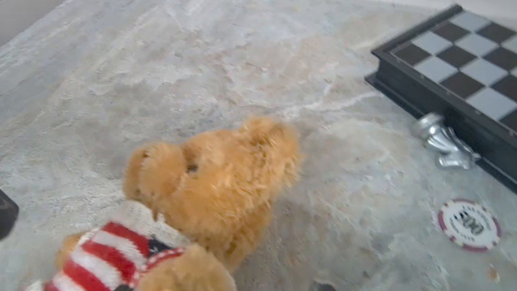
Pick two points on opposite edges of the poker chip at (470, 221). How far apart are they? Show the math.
Actual size ~ 3.9 cm
Opposite edges: (457, 244), (481, 205)
Size in pixels = sqrt((481 - 457)**2 + (244 - 205)**2) = 46 px
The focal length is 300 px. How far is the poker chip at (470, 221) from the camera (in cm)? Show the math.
Depth = focal length * actual size / size in pixels = 300 * 3.9 / 46 = 25.4 cm
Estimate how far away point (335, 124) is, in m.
0.328
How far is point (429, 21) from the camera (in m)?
0.341
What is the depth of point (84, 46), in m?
0.529
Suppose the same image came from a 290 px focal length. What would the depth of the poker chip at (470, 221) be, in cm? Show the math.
Depth = focal length * actual size / size in pixels = 290 * 3.9 / 46 = 24.6 cm
